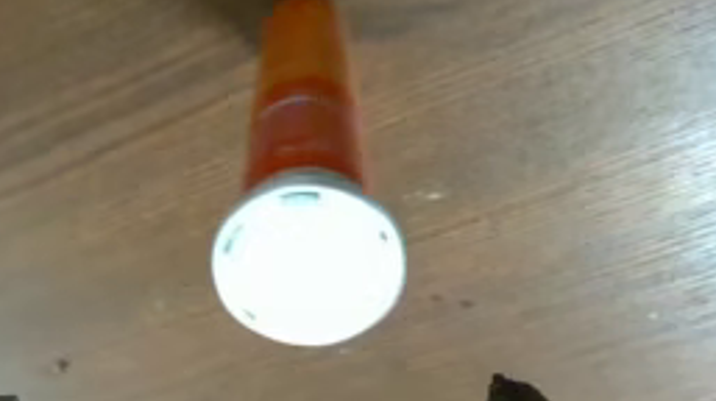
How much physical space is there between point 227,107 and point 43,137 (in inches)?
2.54

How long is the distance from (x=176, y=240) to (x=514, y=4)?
0.458 feet

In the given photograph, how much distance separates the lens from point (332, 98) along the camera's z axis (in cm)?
20.4

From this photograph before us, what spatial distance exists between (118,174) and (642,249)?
0.598 ft

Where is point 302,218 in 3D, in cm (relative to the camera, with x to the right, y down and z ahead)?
(-1.0, 0.3, 16.3)

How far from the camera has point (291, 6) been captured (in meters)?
0.269

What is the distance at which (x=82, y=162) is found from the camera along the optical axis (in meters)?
0.303

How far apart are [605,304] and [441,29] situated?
121 mm

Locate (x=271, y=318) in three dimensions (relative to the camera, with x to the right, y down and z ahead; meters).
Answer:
(-0.017, 0.022, 0.172)

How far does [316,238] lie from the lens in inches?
6.49

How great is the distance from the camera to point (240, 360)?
34.6 cm

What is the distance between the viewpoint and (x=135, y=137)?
29.9cm

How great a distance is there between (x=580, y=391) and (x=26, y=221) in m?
0.214

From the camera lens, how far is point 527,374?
355 mm

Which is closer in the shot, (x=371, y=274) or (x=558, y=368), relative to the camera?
(x=371, y=274)

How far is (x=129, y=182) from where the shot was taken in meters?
0.308

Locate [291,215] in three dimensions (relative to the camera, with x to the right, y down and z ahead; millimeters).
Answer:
(-12, 3, 163)

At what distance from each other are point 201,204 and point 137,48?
0.199 ft

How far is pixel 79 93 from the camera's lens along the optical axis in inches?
11.43
